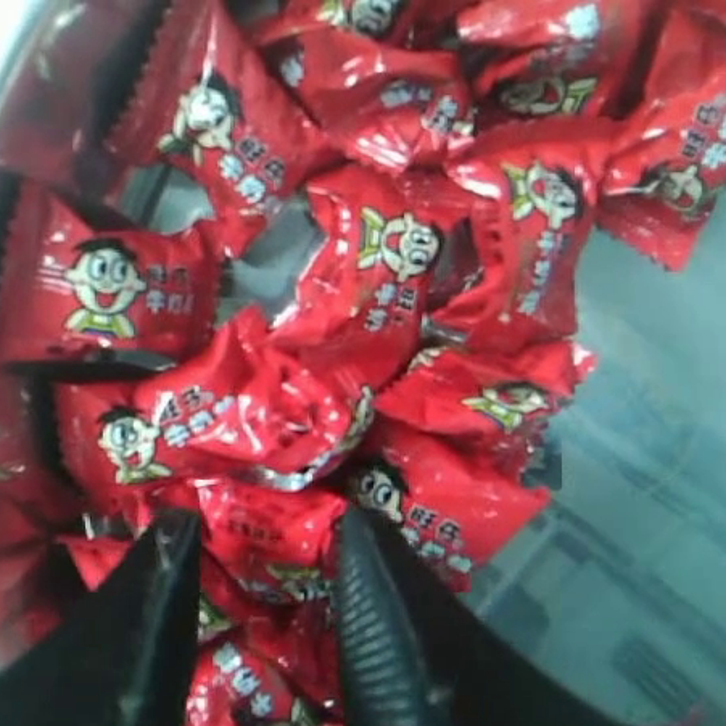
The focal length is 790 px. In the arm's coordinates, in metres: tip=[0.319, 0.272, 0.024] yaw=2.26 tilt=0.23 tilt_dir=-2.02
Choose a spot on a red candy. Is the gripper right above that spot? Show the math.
Red candy: pixel (717, 103)
Going straight down, the gripper lands at: (276, 545)
Offset right in the picture ≈ 0.066 m
Offset up in the picture ≈ 0.072 m
Picture right, in the arm's axes = (cos(yaw), sin(yaw)) = (cos(2.26), sin(2.26)) = (-0.636, 0.772)
Picture up, in the arm's axes = (-sin(yaw), cos(yaw)) = (-0.772, -0.636)
Move = offset right × picture right + offset up × picture up = 0.066 × (-0.636, 0.772) + 0.072 × (-0.772, -0.636) = (-0.098, 0.005) m
Goal = tip + move = (0.319, 0.272) + (-0.098, 0.005) = (0.221, 0.277) m
Distance to move = √((-0.098)² + 0.005²) = 0.098 m
Lined up (within 0.02 m)? 0.098 ≥ 0.02, so no
